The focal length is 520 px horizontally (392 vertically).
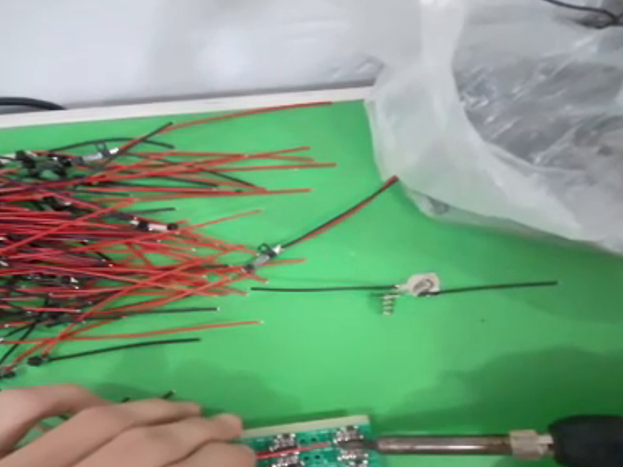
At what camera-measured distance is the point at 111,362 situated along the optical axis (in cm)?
18.1

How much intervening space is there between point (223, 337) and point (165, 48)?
0.168 meters

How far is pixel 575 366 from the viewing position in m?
0.203

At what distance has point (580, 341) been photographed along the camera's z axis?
208mm

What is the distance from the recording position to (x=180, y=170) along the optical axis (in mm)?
222

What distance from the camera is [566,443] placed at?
0.144 meters

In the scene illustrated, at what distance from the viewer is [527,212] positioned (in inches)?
6.06

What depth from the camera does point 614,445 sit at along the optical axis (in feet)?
0.454

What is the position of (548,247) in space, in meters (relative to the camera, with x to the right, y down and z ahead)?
(0.095, 0.010, 0.229)

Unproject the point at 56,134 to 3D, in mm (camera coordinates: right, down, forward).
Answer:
(-106, -52, 224)

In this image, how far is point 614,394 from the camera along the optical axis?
7.80 inches

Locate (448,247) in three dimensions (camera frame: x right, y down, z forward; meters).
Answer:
(0.055, 0.009, 0.223)

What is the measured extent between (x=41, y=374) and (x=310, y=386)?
10.3 cm

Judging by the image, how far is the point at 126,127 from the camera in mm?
228
